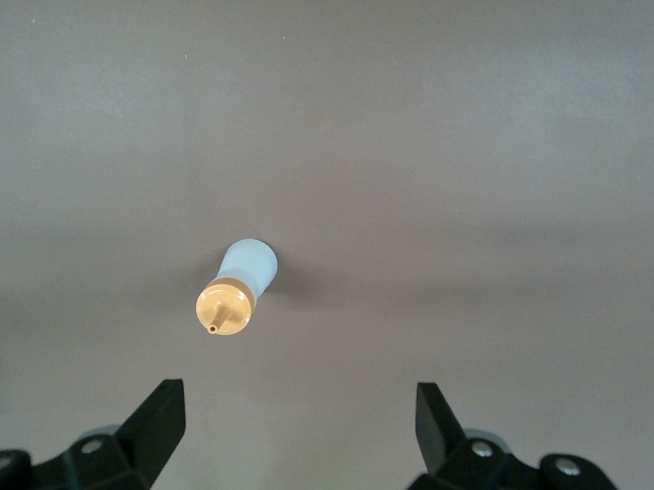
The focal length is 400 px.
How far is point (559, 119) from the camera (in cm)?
48.8
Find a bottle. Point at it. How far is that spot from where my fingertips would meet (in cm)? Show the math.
Where the fingertips would meet: at (303, 390), depth ≈ 16.4 cm
Bottle: at (226, 303), depth ≈ 37.2 cm
Forward = object depth − fingertip depth = 37.2 − 16.4 = 20.8 cm
Right of the fingertips ≈ -8.6 cm
Down from the fingertips ≈ -0.6 cm
Total distance = √(forward² + right² + down²) = √(20.8² + (-8.6)² + (-0.6)²) = 22.5 cm
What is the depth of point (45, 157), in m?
0.49
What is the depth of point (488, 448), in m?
0.10
